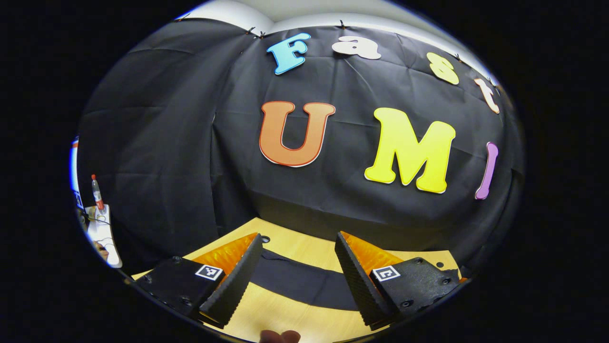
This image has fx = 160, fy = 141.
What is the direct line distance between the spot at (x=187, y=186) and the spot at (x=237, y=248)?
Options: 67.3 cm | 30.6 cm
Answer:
67.3 cm
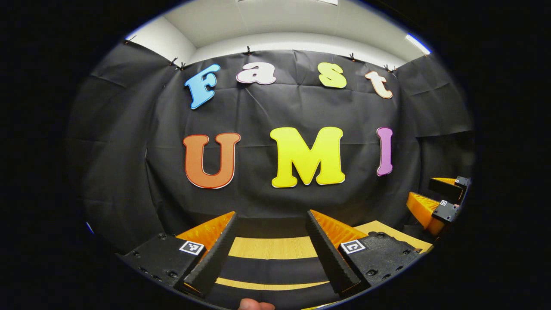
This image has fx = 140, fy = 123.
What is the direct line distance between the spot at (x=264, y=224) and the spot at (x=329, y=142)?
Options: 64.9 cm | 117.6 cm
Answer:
64.9 cm
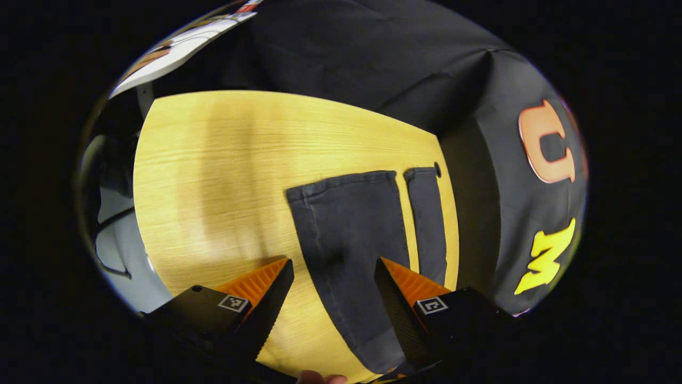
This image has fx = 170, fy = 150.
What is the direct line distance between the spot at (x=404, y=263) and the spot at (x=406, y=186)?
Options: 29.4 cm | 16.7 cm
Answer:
16.7 cm
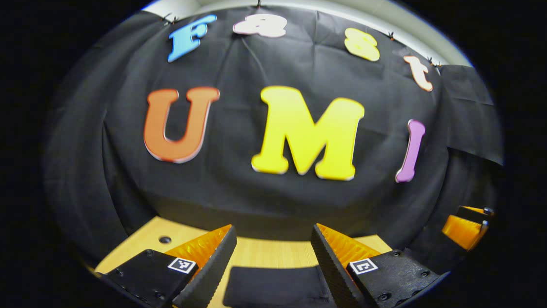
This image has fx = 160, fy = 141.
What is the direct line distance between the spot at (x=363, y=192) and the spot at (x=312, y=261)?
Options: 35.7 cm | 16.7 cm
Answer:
35.7 cm
